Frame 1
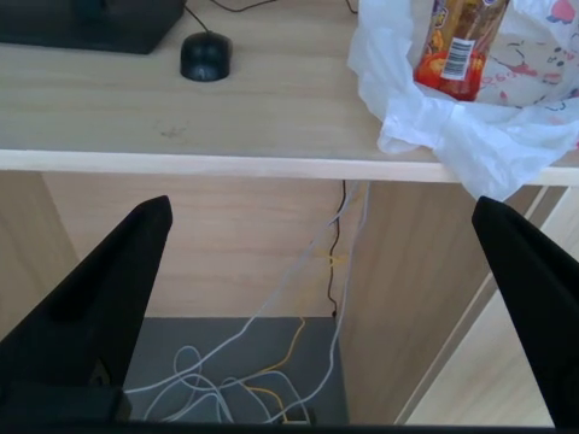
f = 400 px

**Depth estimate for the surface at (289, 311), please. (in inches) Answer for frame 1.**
49.5

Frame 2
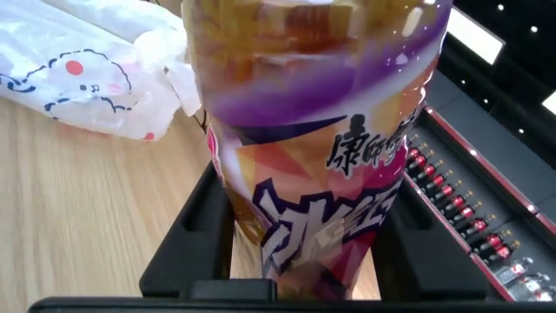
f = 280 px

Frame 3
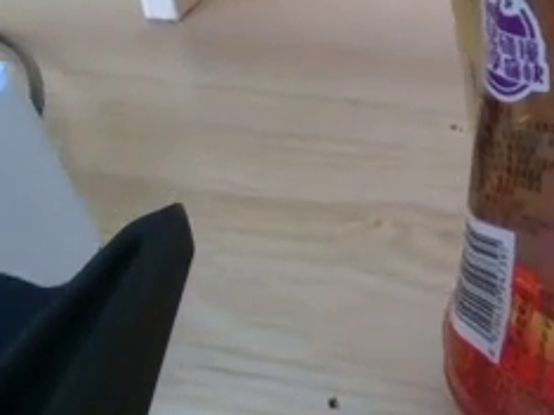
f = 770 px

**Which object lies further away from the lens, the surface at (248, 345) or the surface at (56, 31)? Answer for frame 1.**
surface at (248, 345)

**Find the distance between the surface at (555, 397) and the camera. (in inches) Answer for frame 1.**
3.5

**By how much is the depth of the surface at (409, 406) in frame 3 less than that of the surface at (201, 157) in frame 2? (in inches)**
10.9

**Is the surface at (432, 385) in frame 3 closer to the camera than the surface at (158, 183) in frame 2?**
yes

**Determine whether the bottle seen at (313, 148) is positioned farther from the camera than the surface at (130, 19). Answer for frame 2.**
no

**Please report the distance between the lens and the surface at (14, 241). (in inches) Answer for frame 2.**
7.0

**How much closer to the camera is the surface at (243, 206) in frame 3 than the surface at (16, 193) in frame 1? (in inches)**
20.8

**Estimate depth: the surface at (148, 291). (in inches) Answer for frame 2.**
2.5

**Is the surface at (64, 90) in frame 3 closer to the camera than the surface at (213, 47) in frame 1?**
yes

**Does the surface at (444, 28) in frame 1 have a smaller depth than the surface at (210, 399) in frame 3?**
no

